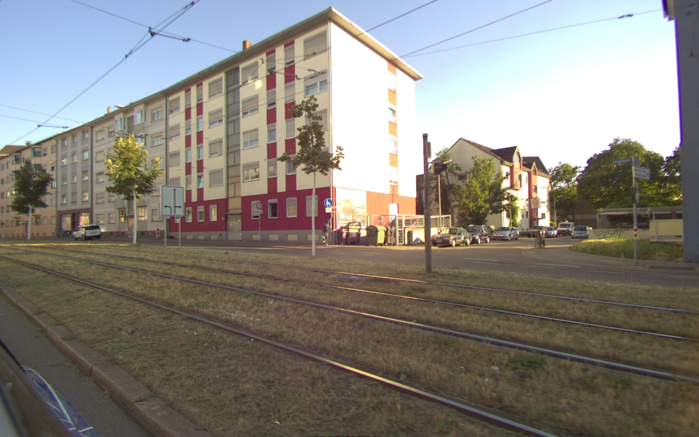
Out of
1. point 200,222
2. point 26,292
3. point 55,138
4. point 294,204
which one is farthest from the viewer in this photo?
point 55,138

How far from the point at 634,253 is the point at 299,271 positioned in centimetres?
1452

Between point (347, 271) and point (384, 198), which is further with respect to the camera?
point (384, 198)

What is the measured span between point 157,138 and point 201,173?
1018cm

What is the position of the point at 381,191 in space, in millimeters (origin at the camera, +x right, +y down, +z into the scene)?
(3155, -2118, 30704)

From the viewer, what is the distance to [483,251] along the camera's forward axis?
19949 mm

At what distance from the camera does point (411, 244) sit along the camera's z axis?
2784 centimetres

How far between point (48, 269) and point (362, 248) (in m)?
15.4

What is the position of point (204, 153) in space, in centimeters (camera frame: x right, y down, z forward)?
(-1351, -600, 3506)

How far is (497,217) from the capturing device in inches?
2056

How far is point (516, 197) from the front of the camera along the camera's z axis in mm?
53589

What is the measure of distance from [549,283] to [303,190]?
2129cm

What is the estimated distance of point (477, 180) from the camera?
45.6m

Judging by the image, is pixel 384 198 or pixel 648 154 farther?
pixel 648 154

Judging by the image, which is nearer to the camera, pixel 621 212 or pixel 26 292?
pixel 26 292

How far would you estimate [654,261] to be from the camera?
13.7 m

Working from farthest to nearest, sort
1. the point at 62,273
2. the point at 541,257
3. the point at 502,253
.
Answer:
the point at 502,253
the point at 541,257
the point at 62,273

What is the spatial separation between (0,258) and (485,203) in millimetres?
38147

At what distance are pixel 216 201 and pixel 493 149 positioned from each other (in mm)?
43738

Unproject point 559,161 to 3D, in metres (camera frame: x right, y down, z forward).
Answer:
(47.25, -11.88, 79.90)

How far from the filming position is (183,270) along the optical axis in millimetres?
9781

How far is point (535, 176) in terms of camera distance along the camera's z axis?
200ft

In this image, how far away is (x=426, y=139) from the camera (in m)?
8.91
